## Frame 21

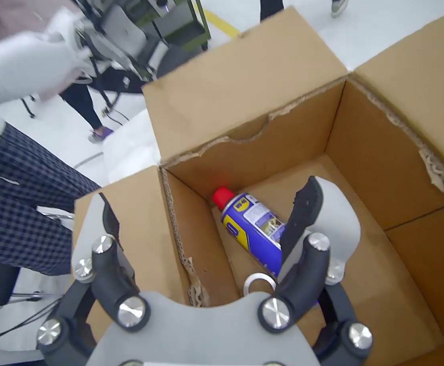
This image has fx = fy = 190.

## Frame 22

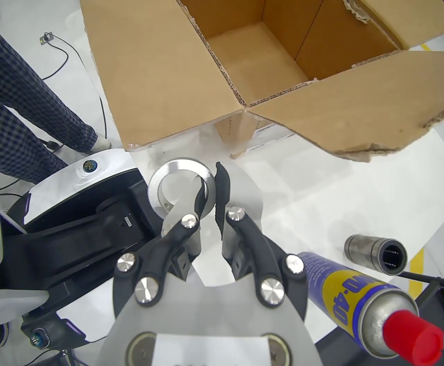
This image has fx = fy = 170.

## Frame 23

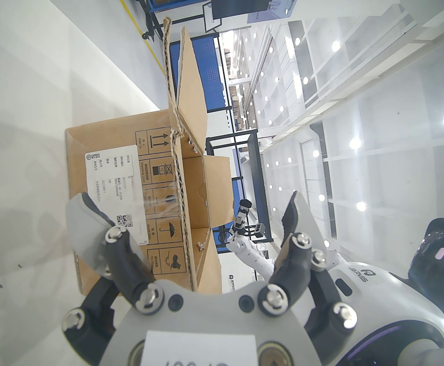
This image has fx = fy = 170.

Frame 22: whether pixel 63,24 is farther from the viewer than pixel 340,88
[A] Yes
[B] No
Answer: A
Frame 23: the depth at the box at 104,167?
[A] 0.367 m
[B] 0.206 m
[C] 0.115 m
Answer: B
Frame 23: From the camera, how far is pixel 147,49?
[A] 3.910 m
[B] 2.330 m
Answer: B
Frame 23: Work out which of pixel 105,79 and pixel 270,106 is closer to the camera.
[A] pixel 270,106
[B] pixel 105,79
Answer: B
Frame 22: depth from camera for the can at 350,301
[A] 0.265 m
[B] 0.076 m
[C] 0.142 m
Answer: C
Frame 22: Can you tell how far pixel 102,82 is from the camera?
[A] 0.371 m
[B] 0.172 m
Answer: B
